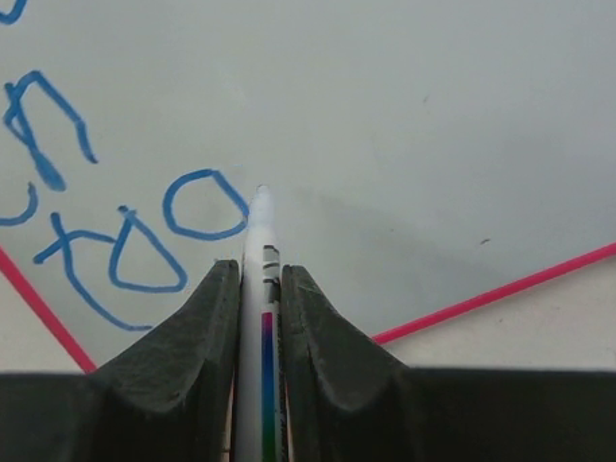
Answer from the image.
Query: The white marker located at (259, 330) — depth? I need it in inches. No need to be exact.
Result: 5
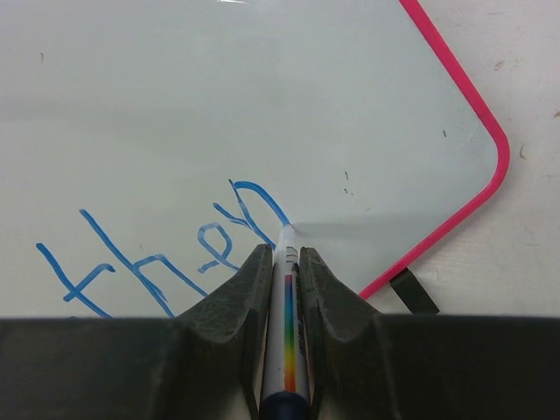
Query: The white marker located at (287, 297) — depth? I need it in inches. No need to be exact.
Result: 4
